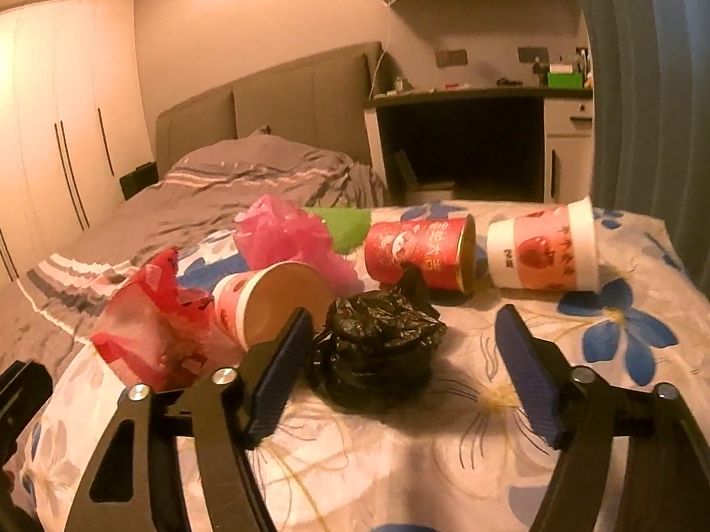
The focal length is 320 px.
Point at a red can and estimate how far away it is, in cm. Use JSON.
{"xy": [418, 251], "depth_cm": 23.5}
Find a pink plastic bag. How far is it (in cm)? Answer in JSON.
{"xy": [284, 232], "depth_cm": 23.6}
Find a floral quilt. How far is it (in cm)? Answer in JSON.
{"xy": [487, 446], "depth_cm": 12.6}
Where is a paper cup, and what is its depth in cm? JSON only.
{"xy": [269, 303], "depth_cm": 16.8}
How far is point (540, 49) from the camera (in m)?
1.412
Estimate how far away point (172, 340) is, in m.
0.184
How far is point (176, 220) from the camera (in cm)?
103.7
